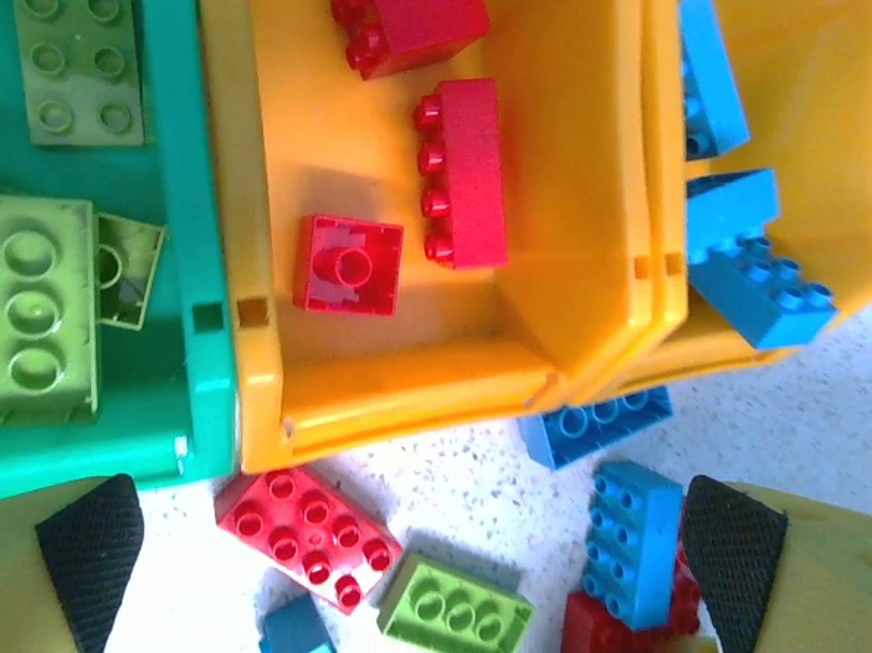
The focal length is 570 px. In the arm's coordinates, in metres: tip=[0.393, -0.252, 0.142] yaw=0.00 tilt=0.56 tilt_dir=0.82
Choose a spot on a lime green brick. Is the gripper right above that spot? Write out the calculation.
Lime green brick: pixel (27, 249)
Going straight down, the gripper lands at: (299, 390)
Offset right in the picture ≈ -0.072 m
Offset up in the picture ≈ 0.043 m
Picture right, in the arm's axes = (cos(yaw), sin(yaw)) = (cos(0.00), sin(0.00)) = (1.000, 0.000)
Picture up, in the arm's axes = (-sin(yaw), cos(yaw)) = (0.000, 1.000)
Move = offset right * picture right + offset up * picture up = -0.072 * (1.000, 0.000) + 0.043 * (0.000, 1.000) = (-0.072, 0.043) m
New position = tip + move = (0.393, -0.252) + (-0.072, 0.043) = (0.321, -0.209) m
Distance to move = sqrt((-0.072)^2 + 0.043^2) = 0.084 m
Lined up (within 0.02 m)? 0.084 >= 0.02, so no
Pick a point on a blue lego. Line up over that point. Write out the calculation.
Blue lego: pixel (637, 505)
Going straight down, the gripper lands at: (299, 390)
Offset right in the picture ≈ 0.145 m
Offset up in the picture ≈ -0.065 m
Picture right, in the arm's axes = (cos(yaw), sin(yaw)) = (cos(0.00), sin(0.00)) = (1.000, 0.000)
Picture up, in the arm's axes = (-sin(yaw), cos(yaw)) = (0.000, 1.000)
Move = offset right * picture right + offset up * picture up = 0.145 * (1.000, 0.000) + (-0.065) * (0.000, 1.000) = (0.145, -0.065) m
New position = tip + move = (0.393, -0.252) + (0.145, -0.065) = (0.538, -0.317) m
Distance to move = sqrt(0.145^2 + (-0.065)^2) = 0.159 m
Lined up before the move (within 0.02 m)? 0.159 >= 0.02, so no
